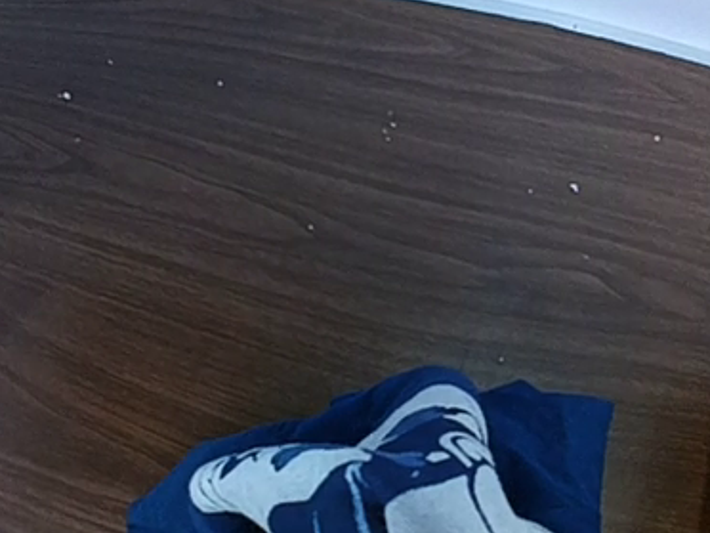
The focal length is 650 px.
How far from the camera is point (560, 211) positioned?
0.420 meters

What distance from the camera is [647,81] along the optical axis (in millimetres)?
468

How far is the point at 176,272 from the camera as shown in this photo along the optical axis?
417 mm

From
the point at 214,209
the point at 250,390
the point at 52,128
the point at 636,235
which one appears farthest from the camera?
the point at 52,128

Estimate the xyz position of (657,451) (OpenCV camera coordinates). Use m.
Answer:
(0.175, 0.112, 0.342)

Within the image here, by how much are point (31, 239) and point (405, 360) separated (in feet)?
0.925

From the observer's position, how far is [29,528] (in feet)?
1.128

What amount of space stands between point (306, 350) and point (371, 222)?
96 mm

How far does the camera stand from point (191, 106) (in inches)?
18.96

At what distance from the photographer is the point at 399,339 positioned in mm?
387

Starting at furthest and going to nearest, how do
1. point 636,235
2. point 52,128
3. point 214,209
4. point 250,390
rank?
point 52,128, point 214,209, point 636,235, point 250,390

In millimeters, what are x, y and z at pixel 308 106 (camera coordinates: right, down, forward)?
(-36, -119, 474)

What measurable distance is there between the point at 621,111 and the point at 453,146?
13.7 cm

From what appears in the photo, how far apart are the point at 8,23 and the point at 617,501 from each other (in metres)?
0.657

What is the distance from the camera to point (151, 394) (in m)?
0.380

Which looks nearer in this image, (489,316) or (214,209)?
(489,316)

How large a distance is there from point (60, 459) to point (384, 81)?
353 millimetres

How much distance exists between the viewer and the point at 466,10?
1.682 feet

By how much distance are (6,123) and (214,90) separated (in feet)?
0.622

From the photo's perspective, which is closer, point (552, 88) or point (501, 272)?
point (501, 272)

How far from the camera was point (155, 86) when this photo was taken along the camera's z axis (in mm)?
494

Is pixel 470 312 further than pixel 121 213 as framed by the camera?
No

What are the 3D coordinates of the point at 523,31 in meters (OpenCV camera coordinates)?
(0.138, -0.193, 0.498)
